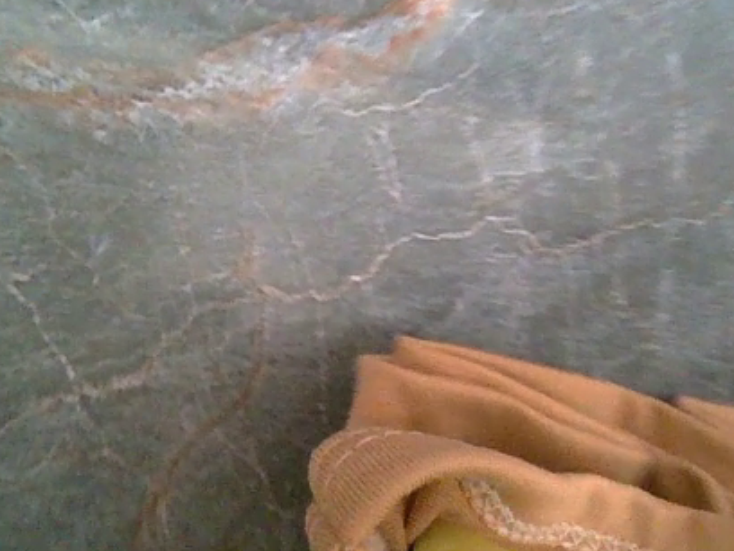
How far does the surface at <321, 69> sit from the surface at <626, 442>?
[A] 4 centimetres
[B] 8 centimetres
[B] 8 centimetres
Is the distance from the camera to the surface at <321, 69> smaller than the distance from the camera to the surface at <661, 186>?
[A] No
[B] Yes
[B] Yes
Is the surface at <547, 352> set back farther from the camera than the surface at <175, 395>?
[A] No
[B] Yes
[B] Yes
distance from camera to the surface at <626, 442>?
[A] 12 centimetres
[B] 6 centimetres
[A] 12 centimetres
